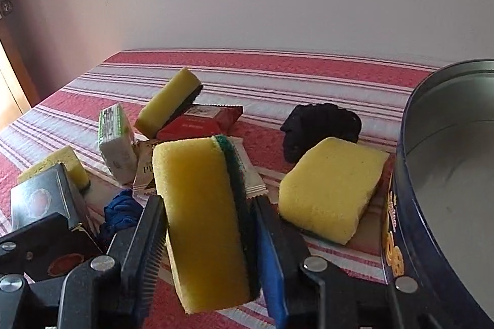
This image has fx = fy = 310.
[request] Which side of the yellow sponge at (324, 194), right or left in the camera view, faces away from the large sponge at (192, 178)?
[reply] right
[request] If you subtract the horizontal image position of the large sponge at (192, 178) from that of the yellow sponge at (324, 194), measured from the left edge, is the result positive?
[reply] yes
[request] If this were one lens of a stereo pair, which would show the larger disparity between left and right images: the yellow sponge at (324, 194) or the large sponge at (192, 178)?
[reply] the large sponge
